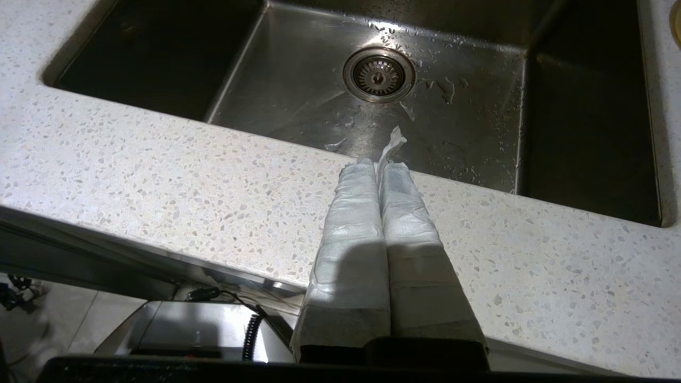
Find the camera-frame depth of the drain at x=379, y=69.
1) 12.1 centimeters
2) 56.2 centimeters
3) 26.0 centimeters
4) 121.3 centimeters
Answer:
2
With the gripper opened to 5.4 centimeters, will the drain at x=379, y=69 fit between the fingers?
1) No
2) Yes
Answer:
1
